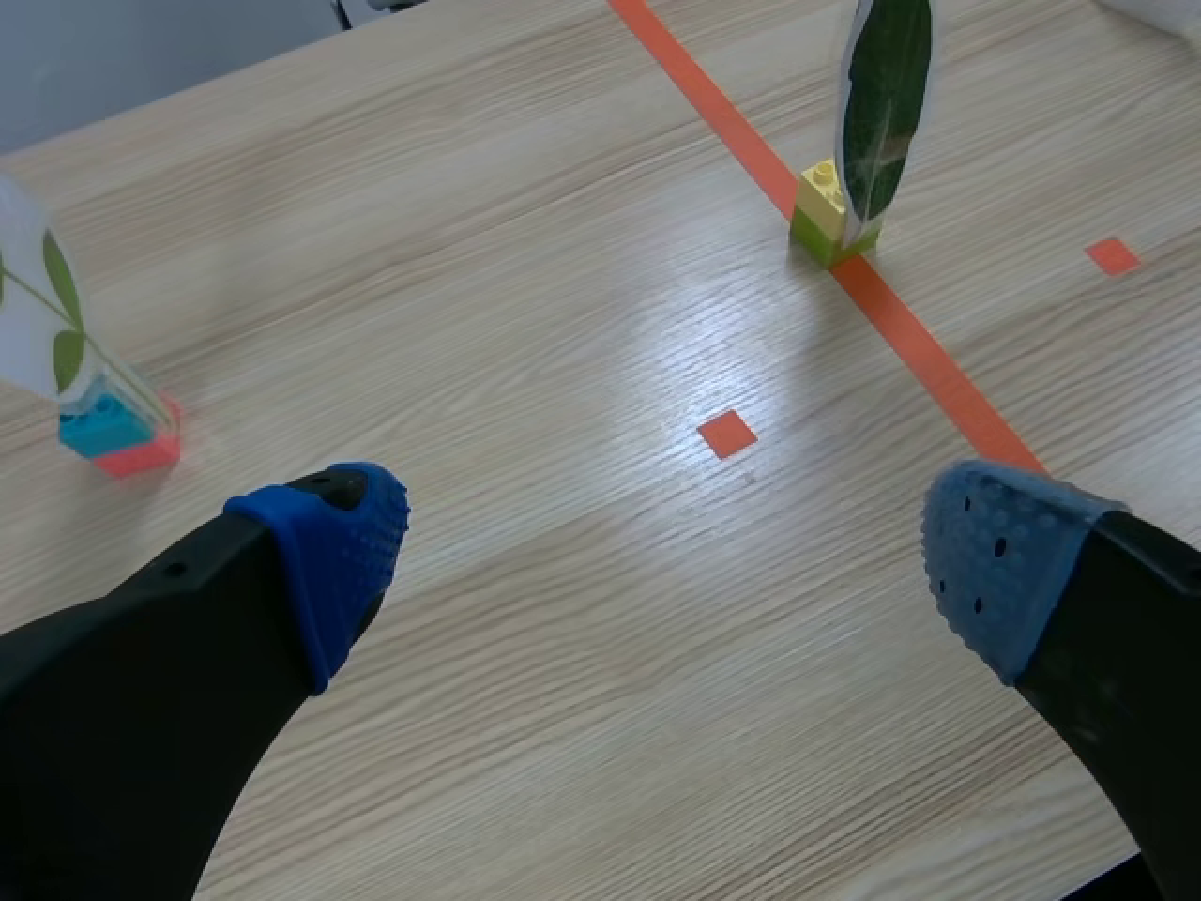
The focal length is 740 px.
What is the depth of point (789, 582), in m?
0.305
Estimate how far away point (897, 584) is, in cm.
30.0
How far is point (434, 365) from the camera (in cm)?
36.6
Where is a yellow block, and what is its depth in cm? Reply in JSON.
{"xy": [819, 196], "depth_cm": 34.8}
